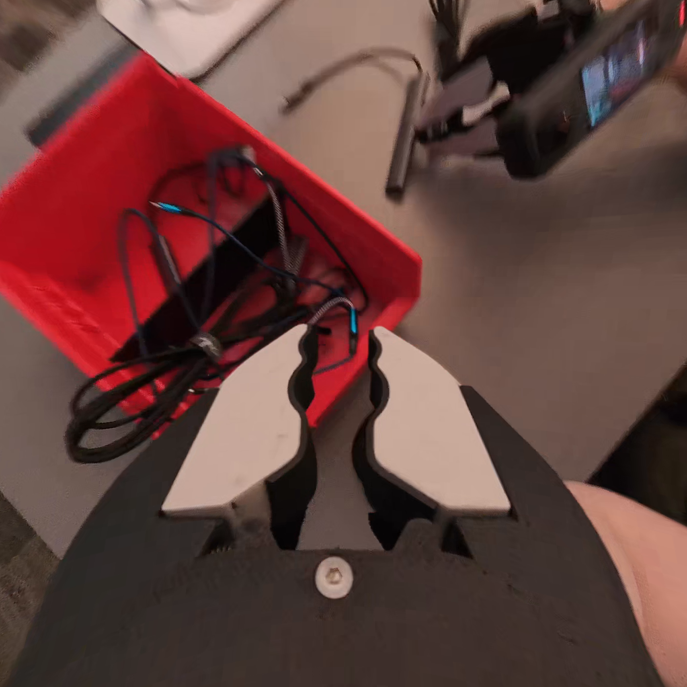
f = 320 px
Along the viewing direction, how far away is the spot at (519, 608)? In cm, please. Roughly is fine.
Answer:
The spot at (519, 608) sits about 5 centimeters away.
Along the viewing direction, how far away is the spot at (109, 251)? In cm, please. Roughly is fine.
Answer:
The spot at (109, 251) sits about 34 centimeters away.
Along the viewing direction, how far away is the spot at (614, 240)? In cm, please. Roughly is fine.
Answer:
The spot at (614, 240) sits about 33 centimeters away.
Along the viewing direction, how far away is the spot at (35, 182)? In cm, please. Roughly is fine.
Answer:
The spot at (35, 182) sits about 26 centimeters away.
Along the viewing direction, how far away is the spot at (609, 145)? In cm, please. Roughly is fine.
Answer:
The spot at (609, 145) sits about 34 centimeters away.
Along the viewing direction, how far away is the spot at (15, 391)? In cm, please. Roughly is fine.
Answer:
The spot at (15, 391) sits about 33 centimeters away.
